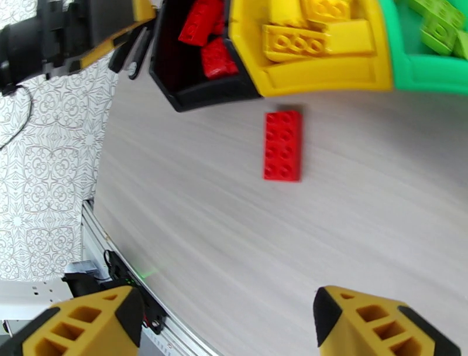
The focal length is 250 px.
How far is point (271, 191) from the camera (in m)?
0.246
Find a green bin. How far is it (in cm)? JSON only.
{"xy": [426, 76], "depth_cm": 11.8}
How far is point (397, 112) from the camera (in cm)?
16.7
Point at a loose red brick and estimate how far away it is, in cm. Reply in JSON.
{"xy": [284, 144], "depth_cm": 21.7}
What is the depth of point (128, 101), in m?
0.426
